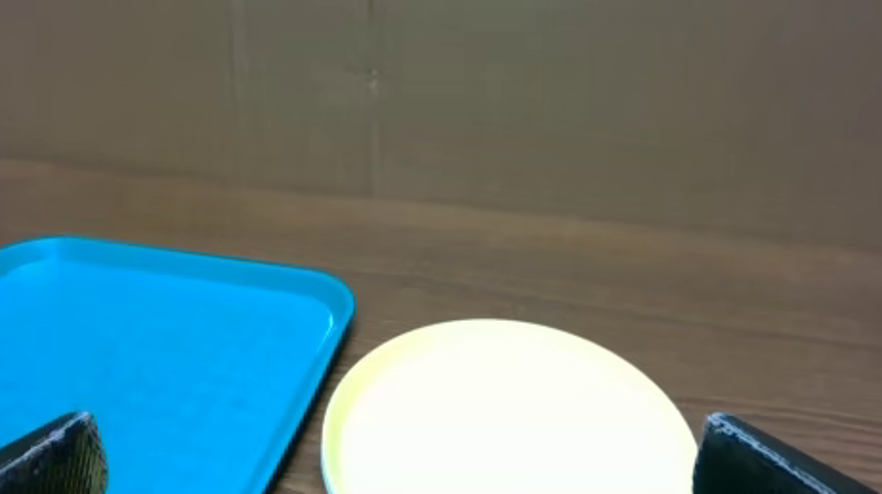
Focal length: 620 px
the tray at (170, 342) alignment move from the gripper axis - Left 0.155 meters, then down 0.178 meters.
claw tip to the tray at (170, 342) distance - 0.360 meters.
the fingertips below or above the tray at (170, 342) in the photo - Below.
